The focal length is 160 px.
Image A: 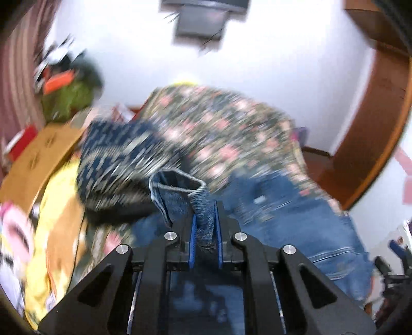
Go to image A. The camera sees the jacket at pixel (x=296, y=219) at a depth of 29.0 centimetres.
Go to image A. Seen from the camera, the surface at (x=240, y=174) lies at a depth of 37.9 centimetres.
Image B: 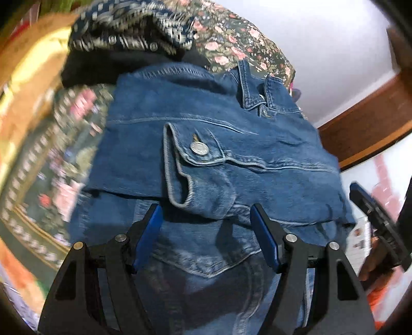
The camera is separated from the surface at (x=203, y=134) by 18.1 centimetres.
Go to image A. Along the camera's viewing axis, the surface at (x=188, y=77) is 127.1 centimetres out.
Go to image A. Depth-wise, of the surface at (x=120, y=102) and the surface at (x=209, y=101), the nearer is the surface at (x=209, y=101).
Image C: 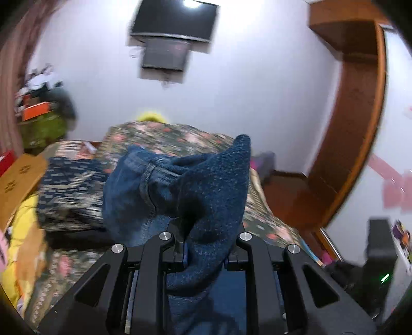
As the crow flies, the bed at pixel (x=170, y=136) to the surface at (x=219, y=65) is 98.0 centimetres.
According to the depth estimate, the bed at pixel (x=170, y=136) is 74.7 centimetres from the camera.
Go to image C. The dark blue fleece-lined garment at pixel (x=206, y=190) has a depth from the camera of 7.7 centimetres.
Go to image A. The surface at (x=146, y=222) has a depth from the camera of 28.4 centimetres.
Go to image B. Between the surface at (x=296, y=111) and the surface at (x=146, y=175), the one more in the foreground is the surface at (x=146, y=175).
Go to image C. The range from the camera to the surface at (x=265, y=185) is 174.4 centimetres.
